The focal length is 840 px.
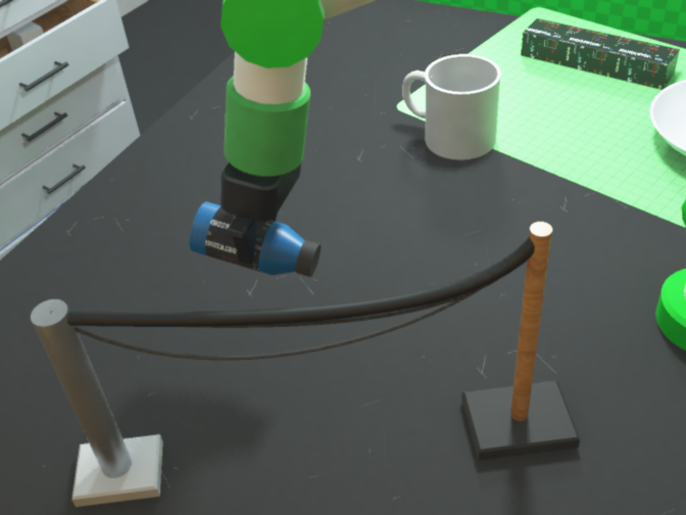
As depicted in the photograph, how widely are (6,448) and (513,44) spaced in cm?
85.8

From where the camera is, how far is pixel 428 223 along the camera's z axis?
0.94 meters

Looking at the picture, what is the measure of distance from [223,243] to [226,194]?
0.07 metres

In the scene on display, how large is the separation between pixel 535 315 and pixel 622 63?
23.50 inches

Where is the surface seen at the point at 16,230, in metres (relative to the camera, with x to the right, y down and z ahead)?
(-0.827, -0.069, 2.099)

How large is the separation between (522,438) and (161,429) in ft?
1.04

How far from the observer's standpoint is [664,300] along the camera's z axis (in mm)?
785

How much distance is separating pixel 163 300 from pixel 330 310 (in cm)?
32.1

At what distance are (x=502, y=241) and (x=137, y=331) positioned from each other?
395 millimetres

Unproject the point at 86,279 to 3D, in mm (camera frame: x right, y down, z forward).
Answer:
(-281, 24, 909)

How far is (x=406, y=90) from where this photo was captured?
104.1cm

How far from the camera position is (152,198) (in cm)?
100.6

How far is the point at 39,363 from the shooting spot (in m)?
0.82

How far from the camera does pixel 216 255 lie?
0.73m

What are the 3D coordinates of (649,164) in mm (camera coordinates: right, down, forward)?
(354, -108, 986)

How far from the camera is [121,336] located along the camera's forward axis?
2.764ft

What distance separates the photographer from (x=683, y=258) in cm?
87.0

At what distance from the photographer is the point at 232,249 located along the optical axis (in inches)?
28.26
